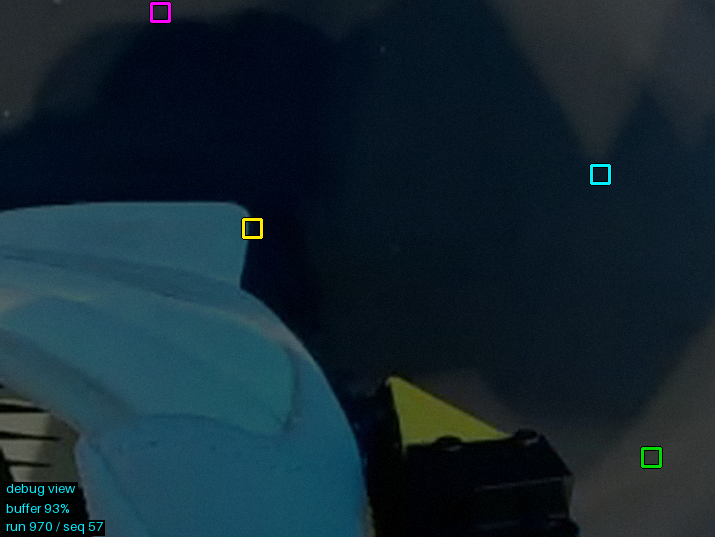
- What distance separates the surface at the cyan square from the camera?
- Roughly 164 mm
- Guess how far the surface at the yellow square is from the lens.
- Roughly 145 mm
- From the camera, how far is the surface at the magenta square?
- Roughly 128 mm
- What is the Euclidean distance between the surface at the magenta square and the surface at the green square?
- Roughly 225 mm
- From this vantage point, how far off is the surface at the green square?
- Roughly 193 mm
